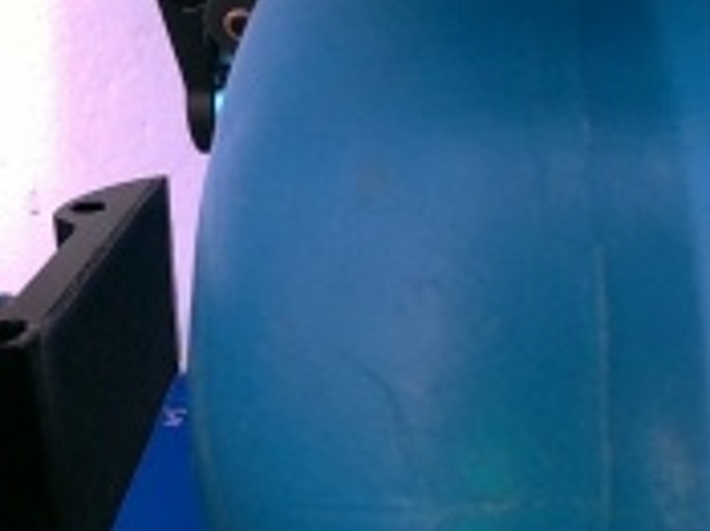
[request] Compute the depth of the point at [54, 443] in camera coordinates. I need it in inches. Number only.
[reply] 3.3
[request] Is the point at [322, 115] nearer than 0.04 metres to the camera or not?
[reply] nope
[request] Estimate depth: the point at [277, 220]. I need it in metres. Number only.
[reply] 0.078
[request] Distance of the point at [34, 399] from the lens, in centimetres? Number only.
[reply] 8.3
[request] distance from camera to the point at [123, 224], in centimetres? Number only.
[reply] 11.0
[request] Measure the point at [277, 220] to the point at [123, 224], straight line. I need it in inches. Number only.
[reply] 1.5
